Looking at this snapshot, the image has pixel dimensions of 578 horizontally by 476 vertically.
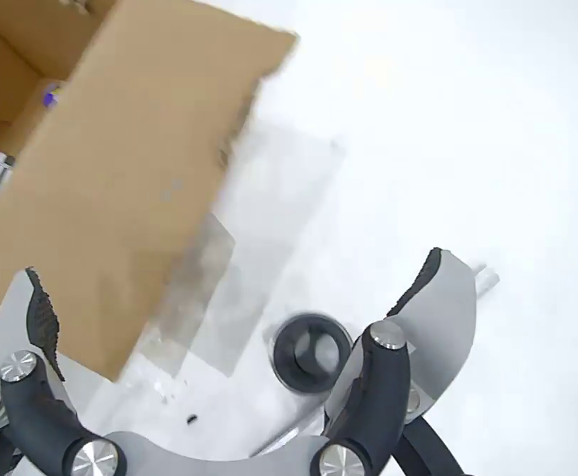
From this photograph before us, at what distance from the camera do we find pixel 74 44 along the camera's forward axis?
0.307 metres

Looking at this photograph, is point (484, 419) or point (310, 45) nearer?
point (484, 419)

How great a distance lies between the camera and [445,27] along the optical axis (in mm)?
349

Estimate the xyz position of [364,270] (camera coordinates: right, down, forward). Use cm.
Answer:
(5.9, 2.7, 29.0)

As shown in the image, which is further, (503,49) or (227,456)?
(503,49)

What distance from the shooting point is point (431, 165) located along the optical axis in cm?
30.9

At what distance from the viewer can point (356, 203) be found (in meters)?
0.308

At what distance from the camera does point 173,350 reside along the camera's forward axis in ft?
0.958

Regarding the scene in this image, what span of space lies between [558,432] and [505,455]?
3.9 centimetres

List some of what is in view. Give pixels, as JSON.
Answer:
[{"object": "clear plastic sheet", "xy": [265, 213]}, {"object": "black ring", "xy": [311, 353]}]

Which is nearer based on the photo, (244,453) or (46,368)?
(46,368)

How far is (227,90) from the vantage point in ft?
0.638

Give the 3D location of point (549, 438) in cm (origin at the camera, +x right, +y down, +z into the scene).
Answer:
(17.4, 13.4, 23.9)

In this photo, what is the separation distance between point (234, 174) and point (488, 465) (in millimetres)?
305

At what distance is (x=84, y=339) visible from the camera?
173 millimetres

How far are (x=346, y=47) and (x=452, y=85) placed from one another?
114 mm

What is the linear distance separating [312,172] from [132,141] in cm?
17.7

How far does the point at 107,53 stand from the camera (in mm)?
194
